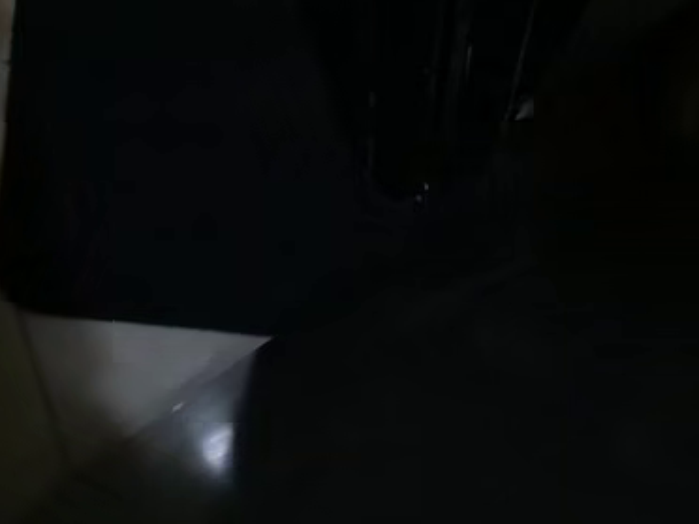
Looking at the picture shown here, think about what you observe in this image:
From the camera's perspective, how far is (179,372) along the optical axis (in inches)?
24.60

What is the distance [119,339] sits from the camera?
2.027 ft

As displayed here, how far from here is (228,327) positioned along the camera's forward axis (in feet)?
2.042

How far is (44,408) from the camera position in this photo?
60.1 cm

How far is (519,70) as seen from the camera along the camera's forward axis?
2.99 inches

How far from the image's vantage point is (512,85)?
7.7 cm

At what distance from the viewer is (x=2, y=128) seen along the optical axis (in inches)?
23.25

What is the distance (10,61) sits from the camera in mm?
588

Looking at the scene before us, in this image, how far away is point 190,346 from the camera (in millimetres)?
623
